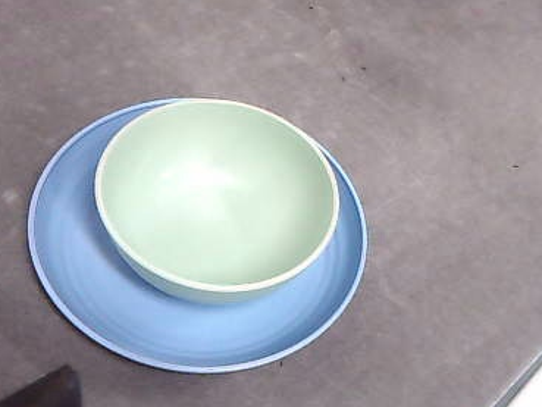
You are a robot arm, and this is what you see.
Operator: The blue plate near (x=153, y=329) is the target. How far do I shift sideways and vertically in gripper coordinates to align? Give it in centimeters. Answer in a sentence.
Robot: Aligning the claw with the blue plate near (x=153, y=329) in the tool frame takes 10.1 cm left and 12.0 cm down.
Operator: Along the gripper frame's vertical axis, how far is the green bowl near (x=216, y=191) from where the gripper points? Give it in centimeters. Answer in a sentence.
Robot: In the end effector's frame, the vertical correction needed to align with the green bowl near (x=216, y=191) is 6.5 cm down.
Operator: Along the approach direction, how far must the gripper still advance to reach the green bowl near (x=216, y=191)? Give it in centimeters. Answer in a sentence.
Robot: The fingertips would draw even with the green bowl after a forward move of 31.3 cm.
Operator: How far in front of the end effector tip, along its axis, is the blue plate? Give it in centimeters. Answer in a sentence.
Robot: Along where the gripper points, the separation between its tips and the blue plate is 22.9 cm.
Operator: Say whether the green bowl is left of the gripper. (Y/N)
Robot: Y.
